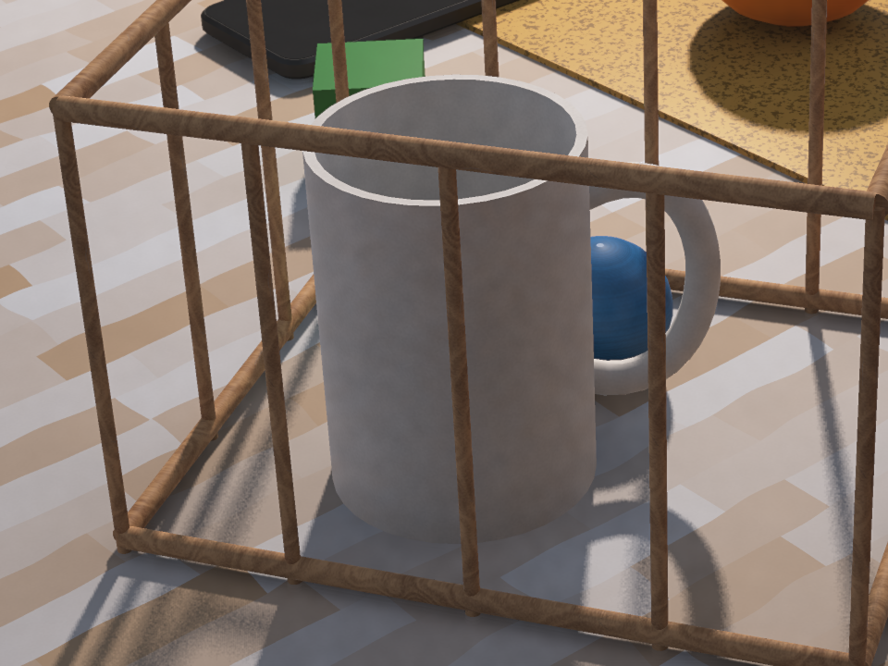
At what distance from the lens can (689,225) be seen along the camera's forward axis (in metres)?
0.70

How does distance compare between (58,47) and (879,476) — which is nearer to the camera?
(879,476)

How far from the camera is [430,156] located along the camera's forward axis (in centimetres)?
60.4

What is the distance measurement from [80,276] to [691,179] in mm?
171

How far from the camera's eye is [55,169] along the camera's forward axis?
35.77 inches

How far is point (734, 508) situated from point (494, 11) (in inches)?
6.95

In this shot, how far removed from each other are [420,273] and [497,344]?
3.0 centimetres

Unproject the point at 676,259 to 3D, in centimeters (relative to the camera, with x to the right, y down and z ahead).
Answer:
(7.6, -2.4, 83.1)

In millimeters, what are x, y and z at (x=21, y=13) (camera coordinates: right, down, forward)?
(-170, -129, 1027)

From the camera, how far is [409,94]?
2.335 ft

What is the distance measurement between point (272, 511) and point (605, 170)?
18.0 cm

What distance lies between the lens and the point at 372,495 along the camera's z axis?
707mm

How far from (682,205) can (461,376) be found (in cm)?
9.5

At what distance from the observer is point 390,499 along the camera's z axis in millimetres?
703

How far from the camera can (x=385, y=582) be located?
2.230 feet

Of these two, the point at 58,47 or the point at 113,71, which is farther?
the point at 58,47

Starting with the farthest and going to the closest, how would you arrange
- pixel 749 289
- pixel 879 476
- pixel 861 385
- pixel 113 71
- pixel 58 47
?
pixel 58 47
pixel 749 289
pixel 879 476
pixel 113 71
pixel 861 385

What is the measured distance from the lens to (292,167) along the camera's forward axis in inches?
35.44

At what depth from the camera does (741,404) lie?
2.480 ft

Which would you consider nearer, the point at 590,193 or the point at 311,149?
the point at 311,149

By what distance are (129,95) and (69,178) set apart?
315 mm

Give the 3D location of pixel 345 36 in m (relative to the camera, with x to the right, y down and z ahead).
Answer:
(-0.037, -0.112, 0.966)

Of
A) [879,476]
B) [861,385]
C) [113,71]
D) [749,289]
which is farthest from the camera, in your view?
[749,289]
